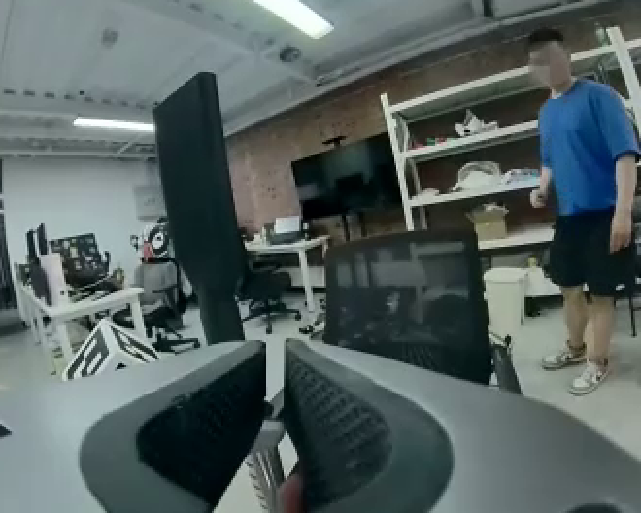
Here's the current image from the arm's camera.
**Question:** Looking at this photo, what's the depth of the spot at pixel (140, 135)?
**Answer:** Approximately 416.2 cm.

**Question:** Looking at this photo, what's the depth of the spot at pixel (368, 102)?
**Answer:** Approximately 328.1 cm.

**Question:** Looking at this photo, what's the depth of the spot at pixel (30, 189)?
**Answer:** Approximately 340.3 cm.

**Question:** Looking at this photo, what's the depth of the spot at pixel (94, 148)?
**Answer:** Approximately 407.0 cm.

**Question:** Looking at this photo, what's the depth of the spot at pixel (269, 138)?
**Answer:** Approximately 411.2 cm.

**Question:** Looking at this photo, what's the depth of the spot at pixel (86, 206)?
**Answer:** Approximately 422.6 cm.

